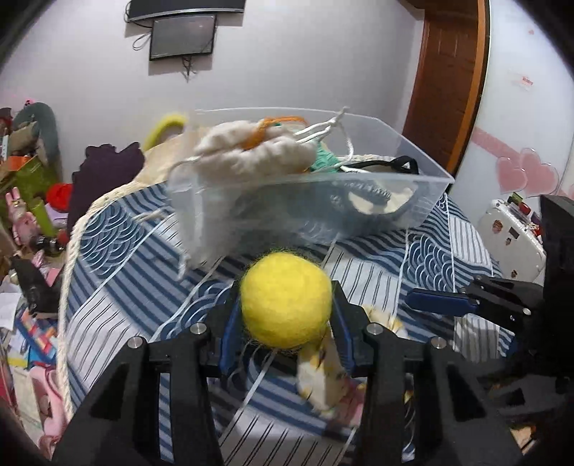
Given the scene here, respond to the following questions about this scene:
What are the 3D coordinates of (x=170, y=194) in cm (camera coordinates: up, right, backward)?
(2.1, -6.4, -10.8)

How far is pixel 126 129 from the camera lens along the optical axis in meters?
1.03

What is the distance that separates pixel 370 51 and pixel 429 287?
199.8 cm

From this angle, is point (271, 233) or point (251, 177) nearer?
point (251, 177)

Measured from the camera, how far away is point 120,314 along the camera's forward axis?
120 millimetres

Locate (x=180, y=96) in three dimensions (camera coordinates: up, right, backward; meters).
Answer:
(0.845, -0.668, -1.078)

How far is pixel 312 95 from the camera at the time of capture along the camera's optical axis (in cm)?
143.7

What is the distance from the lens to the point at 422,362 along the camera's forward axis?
0.06 metres

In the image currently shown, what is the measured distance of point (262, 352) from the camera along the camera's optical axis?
128 mm

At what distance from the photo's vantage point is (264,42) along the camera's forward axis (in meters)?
1.04

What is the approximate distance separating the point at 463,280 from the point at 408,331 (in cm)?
11.3

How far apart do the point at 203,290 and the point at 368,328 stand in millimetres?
118

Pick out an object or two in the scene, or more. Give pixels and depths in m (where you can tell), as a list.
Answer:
- cream drawstring pouch (251, 153): 0.110 m
- yellow felt ball (287, 300): 0.094 m
- white case (509, 237)
- blue patterned bedspread (376, 264): 0.185 m
- clear plastic bin (359, 201)

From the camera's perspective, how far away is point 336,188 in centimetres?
14.4

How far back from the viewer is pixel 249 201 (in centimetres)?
13.2

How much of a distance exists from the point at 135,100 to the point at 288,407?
155.8cm

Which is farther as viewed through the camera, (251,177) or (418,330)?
(418,330)

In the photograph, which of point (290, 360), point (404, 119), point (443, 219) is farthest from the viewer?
point (404, 119)
